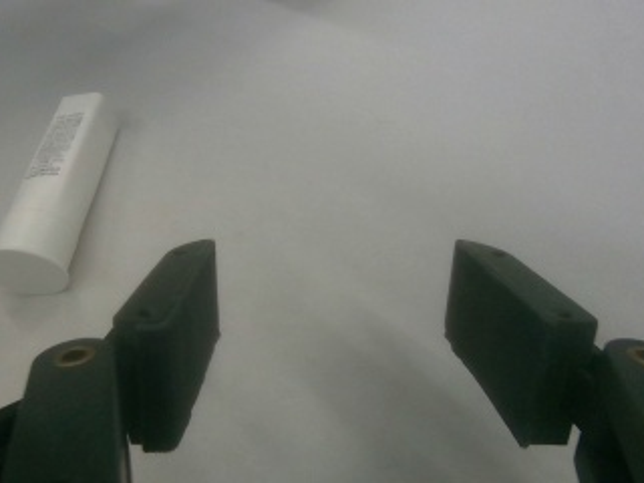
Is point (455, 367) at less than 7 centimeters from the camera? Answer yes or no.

No

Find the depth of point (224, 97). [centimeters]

20.4 centimeters

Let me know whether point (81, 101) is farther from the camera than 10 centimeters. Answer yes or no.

Yes

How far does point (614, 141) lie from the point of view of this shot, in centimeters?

17.0 centimeters

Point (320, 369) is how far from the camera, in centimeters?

12.8 centimeters

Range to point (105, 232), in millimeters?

163 millimeters

